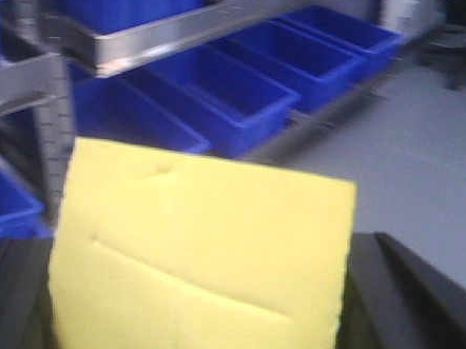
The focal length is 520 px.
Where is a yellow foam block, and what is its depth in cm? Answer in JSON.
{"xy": [198, 267], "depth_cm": 9.2}
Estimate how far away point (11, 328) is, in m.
0.085
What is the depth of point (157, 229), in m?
0.094
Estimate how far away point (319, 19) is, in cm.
229.8
